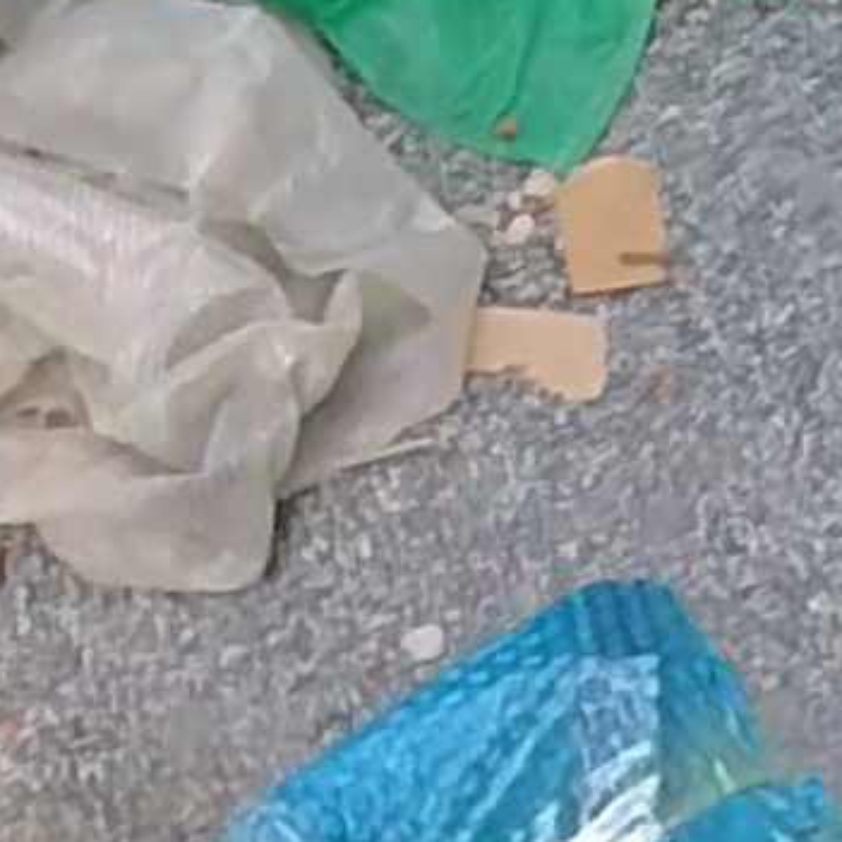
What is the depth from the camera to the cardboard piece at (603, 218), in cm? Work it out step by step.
Edge pixels: (610, 155), (610, 293)
Real size across the line of sight ≈ 12.2 cm
Size in pixels = 293 - 155 = 138 px
Focal length ≈ 1630 px
Distance from the camera = focal length × real size / size in pixels = 1630 × 12.2 / 138 = 144.1 cm
